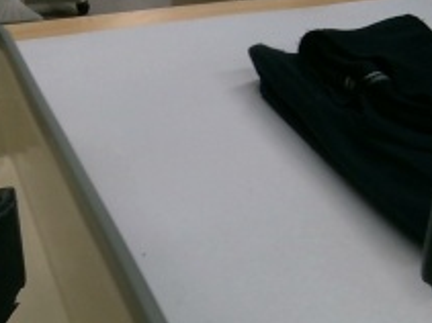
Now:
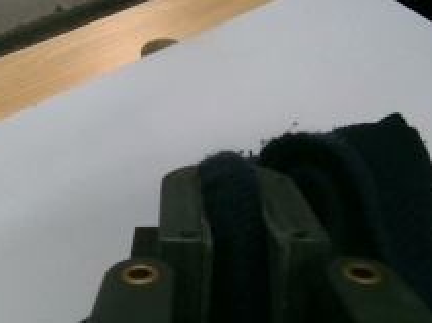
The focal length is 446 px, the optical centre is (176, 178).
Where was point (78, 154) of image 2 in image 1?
[223, 42]
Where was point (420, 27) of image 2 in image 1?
out of view
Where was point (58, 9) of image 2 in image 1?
hidden
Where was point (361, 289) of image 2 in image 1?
on the gripper
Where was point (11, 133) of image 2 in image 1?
[177, 26]
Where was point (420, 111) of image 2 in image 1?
out of view
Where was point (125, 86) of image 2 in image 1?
[258, 20]
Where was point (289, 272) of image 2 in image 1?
on the gripper
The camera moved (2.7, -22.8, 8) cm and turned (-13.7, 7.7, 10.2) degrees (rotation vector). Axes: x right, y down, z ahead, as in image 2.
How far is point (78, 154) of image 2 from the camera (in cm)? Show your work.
In image 1: (223, 42)
Lens distortion: small
With the camera's turn undone = (223, 42) rotated by (13.7, -7.7, -10.2) degrees = (127, -87)
Disparity in y = -87 − 154 = -241 px
Pixels from centre = -87 − 178 = -265 px
Depth = (focal length × move down − pixels from centre × move ahead) / disparity = (446 × (-22.8) − (-265) × 8) / (-241) = (-10168.8 − (-2120)) / (-241) = -8048.8 / (-241) = 33.4 cm
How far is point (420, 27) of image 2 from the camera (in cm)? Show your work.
In image 1: out of view, so can't triangulate
Depth ≈ 45.8 cm
